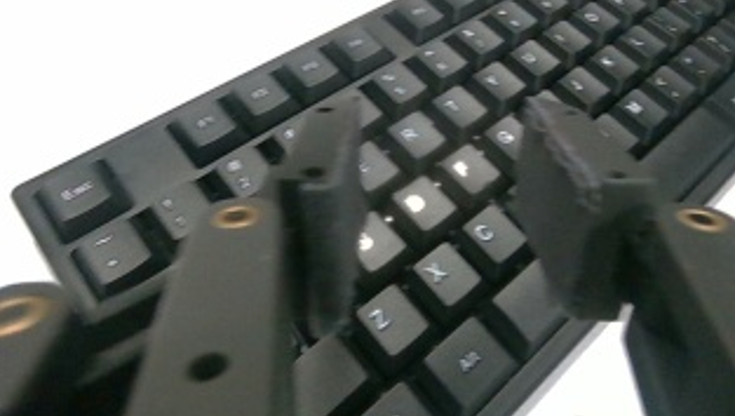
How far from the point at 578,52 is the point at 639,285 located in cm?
12.6

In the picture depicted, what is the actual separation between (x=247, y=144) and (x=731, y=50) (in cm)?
18.2

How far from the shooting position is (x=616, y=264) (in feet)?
0.272

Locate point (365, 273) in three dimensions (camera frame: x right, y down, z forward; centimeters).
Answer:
(0.0, 1.7, 13.2)

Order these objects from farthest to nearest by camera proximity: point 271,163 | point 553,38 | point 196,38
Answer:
point 196,38 → point 553,38 → point 271,163

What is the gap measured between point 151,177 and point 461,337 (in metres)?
0.094

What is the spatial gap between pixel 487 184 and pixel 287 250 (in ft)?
0.273

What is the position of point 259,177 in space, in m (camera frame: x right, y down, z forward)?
(-0.030, -0.009, 0.144)

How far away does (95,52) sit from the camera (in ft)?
0.629

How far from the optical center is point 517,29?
0.588 feet

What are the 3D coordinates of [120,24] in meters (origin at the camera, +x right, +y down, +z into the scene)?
(-0.094, -0.071, 0.200)

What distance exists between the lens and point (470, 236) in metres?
0.138

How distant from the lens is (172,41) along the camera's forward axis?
0.647ft

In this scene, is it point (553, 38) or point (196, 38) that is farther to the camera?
point (196, 38)

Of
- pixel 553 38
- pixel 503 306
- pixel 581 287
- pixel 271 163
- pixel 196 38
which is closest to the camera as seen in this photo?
pixel 581 287

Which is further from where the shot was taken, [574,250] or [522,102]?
[522,102]

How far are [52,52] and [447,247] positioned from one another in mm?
160

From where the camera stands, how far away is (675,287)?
65mm

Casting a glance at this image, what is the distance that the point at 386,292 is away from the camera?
0.129m

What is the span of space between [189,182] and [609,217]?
0.356 feet

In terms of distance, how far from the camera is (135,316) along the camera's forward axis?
7.1 cm

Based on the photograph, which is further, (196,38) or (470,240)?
(196,38)

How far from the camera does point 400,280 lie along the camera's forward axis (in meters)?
0.135
